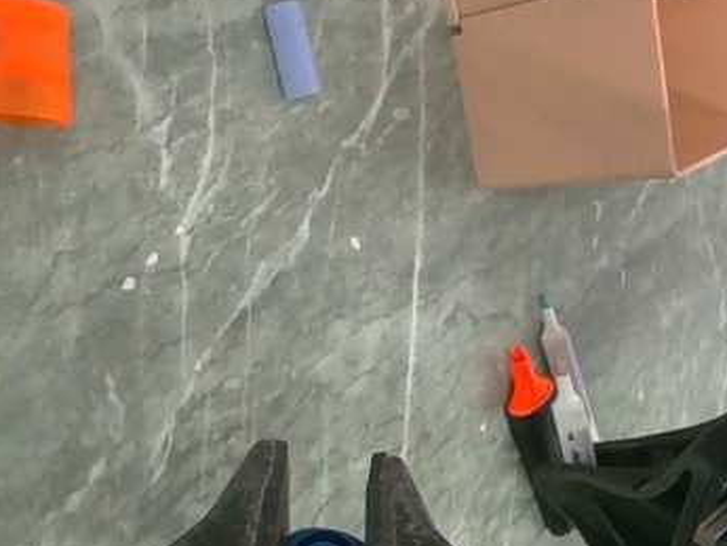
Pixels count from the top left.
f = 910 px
Find the depth of point (5, 173). Give it in millimeters. Format: JSON -> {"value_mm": 248}
If you stretched a string from point (62, 100) straight to point (131, 106), how long would it be in millimeters? Format: JSON -> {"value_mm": 30}
Is it point (62, 100) or point (660, 289) that's closer to the camera? Format: JSON -> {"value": "point (62, 100)"}
quick q: point (123, 157) under 200 millimeters from the cam? Format: JSON -> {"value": false}
how far is point (5, 173) from point (209, 186) in real life
Give it in millimeters. Format: JSON -> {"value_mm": 65}
